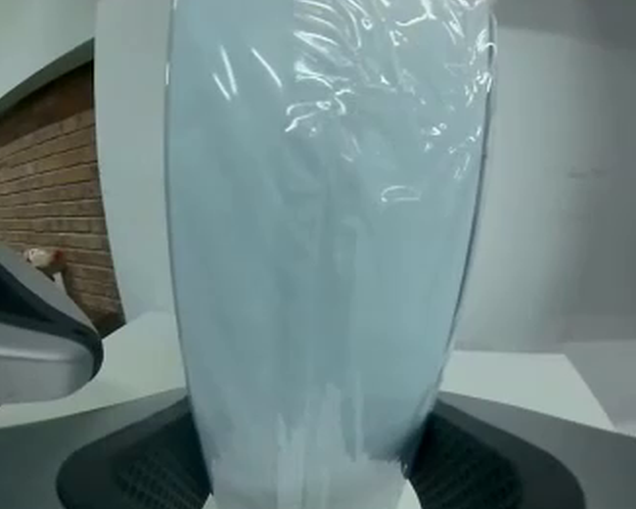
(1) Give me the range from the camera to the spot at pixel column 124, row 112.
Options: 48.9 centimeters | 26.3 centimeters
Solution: 48.9 centimeters
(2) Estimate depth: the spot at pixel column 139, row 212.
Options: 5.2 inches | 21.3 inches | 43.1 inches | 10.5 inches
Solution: 21.3 inches
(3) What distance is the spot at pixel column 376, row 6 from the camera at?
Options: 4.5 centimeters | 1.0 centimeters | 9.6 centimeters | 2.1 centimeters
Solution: 4.5 centimeters
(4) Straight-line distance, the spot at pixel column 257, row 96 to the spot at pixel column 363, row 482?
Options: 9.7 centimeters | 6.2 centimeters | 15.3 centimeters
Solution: 9.7 centimeters
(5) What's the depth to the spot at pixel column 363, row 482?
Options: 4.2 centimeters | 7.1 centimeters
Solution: 7.1 centimeters
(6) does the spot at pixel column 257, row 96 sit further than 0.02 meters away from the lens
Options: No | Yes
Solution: Yes
